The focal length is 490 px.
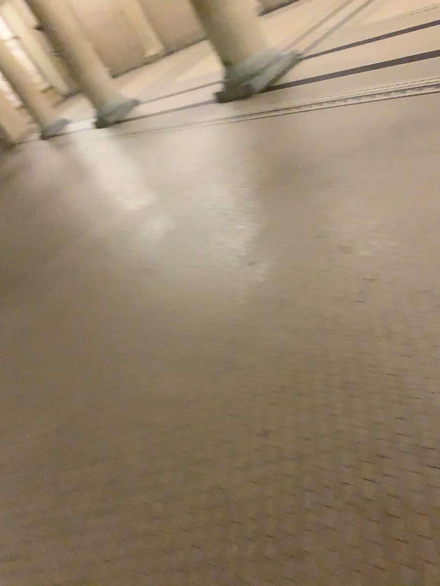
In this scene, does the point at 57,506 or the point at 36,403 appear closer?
the point at 57,506

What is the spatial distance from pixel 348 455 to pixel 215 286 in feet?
4.30

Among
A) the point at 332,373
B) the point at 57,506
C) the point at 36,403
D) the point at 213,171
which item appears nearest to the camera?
the point at 332,373

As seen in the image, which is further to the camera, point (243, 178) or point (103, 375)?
point (243, 178)

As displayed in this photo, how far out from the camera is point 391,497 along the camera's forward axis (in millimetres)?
1223

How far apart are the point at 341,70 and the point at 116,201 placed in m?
2.46

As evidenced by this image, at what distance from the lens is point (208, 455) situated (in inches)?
64.8

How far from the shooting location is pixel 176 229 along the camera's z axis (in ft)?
11.5

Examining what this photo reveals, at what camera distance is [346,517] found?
1242mm

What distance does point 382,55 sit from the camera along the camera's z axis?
4.19 meters

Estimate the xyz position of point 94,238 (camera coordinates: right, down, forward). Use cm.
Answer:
(-111, -44, 436)

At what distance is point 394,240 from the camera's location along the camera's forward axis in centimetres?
205

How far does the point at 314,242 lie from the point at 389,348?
87 cm

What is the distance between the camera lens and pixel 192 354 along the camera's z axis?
7.07 feet

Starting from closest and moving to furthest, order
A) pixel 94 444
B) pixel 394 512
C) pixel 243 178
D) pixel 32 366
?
pixel 394 512 → pixel 94 444 → pixel 32 366 → pixel 243 178

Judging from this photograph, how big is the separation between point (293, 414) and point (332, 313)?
1.54 ft

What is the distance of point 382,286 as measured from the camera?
186 cm

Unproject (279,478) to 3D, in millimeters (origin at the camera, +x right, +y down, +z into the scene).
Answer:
(179, 564, 1435)

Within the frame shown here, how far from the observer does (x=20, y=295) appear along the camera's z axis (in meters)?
4.12

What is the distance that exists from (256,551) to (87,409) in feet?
3.91

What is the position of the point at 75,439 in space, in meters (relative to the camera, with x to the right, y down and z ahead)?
(-0.62, 0.66, 2.11)

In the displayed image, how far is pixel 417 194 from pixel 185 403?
4.58 feet

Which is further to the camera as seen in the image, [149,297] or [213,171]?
[213,171]
